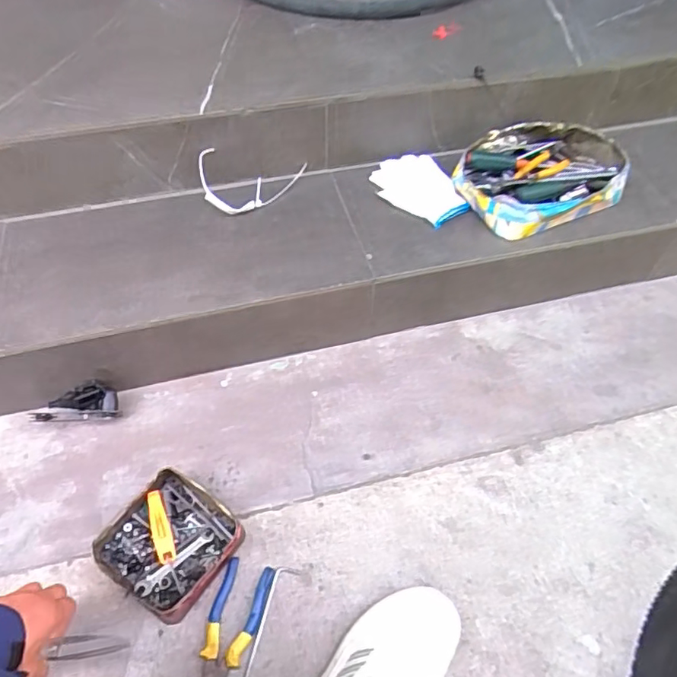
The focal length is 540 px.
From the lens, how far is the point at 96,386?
2.962ft

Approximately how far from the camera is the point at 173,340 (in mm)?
865

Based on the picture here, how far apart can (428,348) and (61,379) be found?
2.036 ft

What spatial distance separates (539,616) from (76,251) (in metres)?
0.897

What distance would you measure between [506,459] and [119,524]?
0.583 metres

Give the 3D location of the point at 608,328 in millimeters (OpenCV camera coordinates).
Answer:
(494, -19, 997)

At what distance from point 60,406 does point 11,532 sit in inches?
7.43

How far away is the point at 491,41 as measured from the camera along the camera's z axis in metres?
0.982

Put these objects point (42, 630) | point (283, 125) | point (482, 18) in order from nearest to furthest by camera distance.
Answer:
point (42, 630), point (283, 125), point (482, 18)

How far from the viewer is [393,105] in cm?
92.3

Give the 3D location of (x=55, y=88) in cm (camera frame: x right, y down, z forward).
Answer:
(-47.5, -42.0, 91.5)

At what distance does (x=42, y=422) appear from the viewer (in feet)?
2.911

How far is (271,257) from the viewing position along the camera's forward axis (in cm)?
88.7

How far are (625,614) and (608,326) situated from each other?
0.490 m

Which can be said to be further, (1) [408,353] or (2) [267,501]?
(1) [408,353]

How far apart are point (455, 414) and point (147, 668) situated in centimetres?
56.6

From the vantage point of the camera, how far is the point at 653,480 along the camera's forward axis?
2.712ft

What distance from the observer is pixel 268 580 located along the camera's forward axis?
0.734 metres

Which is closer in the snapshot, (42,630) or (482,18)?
(42,630)

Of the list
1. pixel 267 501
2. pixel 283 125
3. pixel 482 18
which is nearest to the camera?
pixel 267 501

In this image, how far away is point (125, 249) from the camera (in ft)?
3.012

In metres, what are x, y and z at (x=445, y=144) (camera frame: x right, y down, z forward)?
(0.199, -0.361, 1.011)

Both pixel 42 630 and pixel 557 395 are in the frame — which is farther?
pixel 557 395
